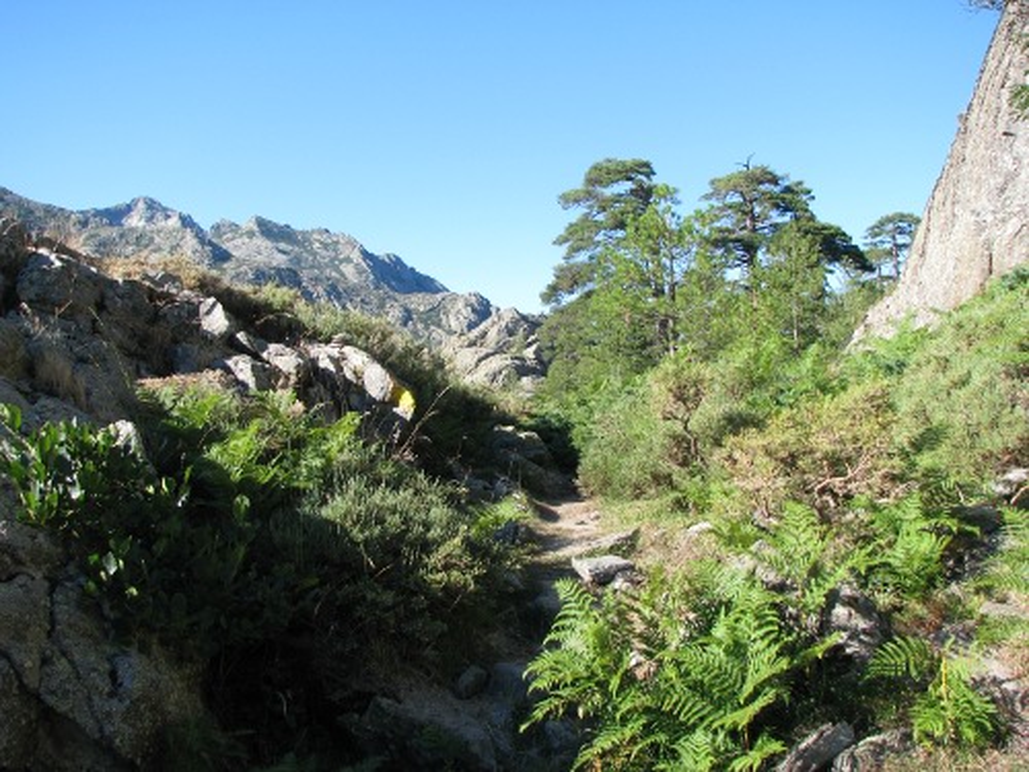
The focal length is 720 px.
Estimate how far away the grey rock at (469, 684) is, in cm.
473.4
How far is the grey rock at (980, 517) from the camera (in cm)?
522.7
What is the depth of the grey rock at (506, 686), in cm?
477.0
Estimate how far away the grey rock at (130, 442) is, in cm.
464.8
